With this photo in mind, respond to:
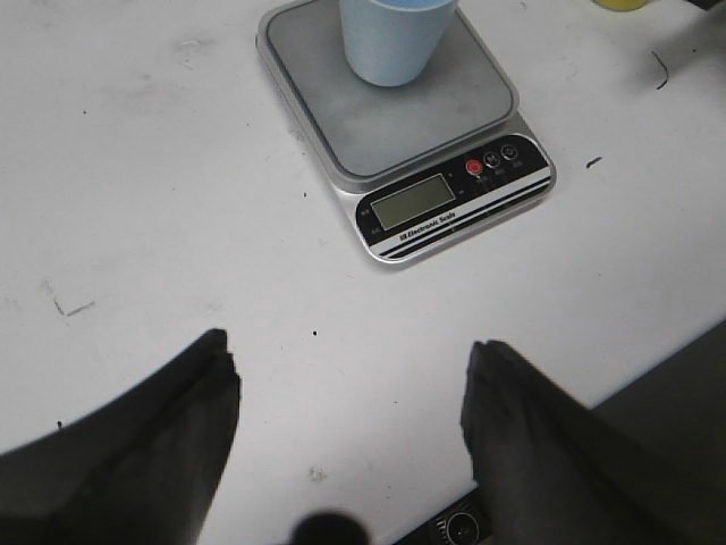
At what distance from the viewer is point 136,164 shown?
1.243 ft

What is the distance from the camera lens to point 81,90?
1.295 ft

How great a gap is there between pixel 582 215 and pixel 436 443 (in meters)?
0.189

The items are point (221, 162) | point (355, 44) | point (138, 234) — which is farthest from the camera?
point (221, 162)

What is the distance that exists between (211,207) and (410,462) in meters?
0.205

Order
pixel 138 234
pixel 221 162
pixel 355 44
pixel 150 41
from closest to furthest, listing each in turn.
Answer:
pixel 355 44, pixel 138 234, pixel 221 162, pixel 150 41

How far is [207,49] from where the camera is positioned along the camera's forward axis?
417 millimetres

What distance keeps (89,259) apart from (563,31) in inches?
15.51

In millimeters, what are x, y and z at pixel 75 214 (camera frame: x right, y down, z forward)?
(-187, -22, 362)

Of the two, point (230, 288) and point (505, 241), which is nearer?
point (230, 288)

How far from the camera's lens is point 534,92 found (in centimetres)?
43.0

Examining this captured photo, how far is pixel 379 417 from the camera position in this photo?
334 mm

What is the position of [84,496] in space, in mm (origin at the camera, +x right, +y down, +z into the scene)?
(-32, 28, 64)

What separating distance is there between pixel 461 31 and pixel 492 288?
0.603 feet

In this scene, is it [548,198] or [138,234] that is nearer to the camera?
[138,234]

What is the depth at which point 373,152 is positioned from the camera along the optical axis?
14.07 inches

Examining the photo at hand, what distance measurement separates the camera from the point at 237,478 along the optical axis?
0.315m

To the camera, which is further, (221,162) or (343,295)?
(221,162)

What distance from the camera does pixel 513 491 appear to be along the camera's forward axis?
95 millimetres

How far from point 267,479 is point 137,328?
0.119 m

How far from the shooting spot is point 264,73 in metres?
0.414

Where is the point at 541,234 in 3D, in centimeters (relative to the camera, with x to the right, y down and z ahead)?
(12.3, -0.9, 38.7)

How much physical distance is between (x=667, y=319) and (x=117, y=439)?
0.380 meters
